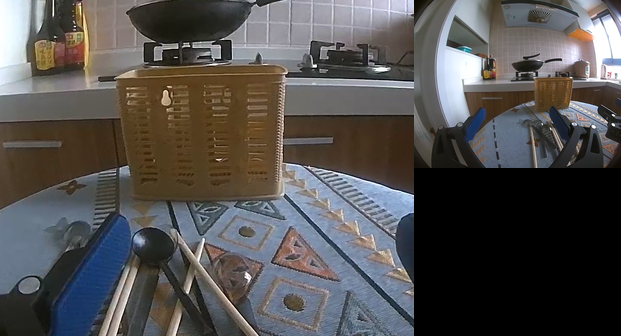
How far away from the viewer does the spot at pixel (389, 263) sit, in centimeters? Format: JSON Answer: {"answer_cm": 24.2}
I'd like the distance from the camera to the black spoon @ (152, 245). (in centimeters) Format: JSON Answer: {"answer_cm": 28.0}
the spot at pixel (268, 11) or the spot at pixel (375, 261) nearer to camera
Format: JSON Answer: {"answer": "spot at pixel (375, 261)"}
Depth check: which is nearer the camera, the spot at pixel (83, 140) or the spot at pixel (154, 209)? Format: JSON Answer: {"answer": "spot at pixel (154, 209)"}
